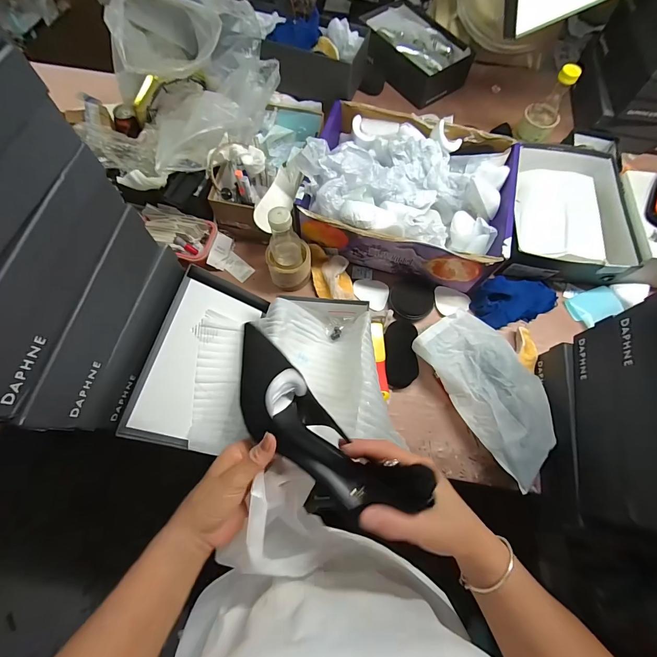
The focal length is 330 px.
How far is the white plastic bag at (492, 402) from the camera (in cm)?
59.6
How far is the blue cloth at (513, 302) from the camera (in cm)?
71.1
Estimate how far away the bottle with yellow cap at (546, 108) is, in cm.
77.8
